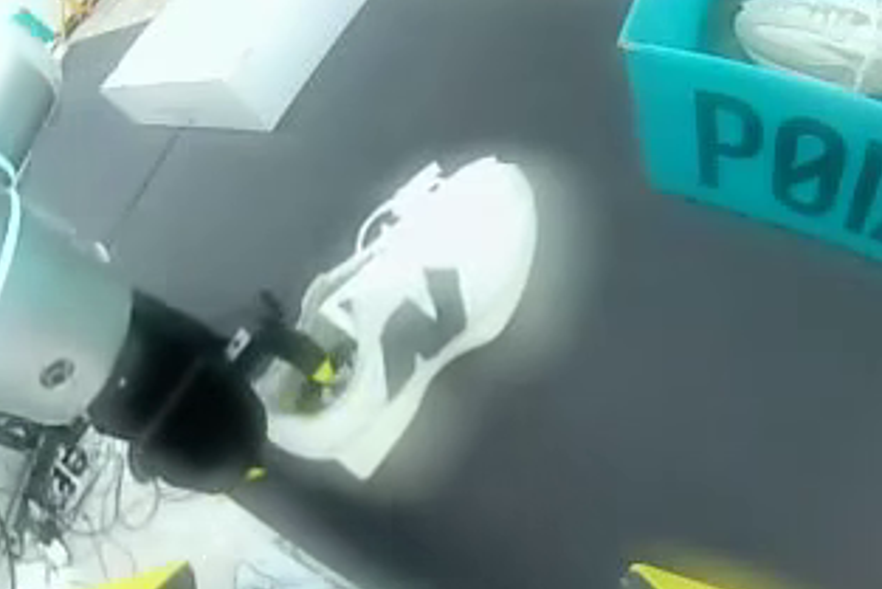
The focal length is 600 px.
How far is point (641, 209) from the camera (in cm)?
45.3
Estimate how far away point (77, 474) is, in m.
1.761
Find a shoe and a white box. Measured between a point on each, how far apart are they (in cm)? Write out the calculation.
Shoe: at (426, 288), depth ≈ 41.8 cm
White box: at (232, 49), depth ≈ 63.3 cm
Gap across the image ≈ 40.4 cm
Depth gap = 63.3 − 41.8 = 21.5 cm
Distance = √(gap across the image² + depth gap²) = √(40.4² + 21.5²) = 45.8 cm
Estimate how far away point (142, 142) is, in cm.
85.1
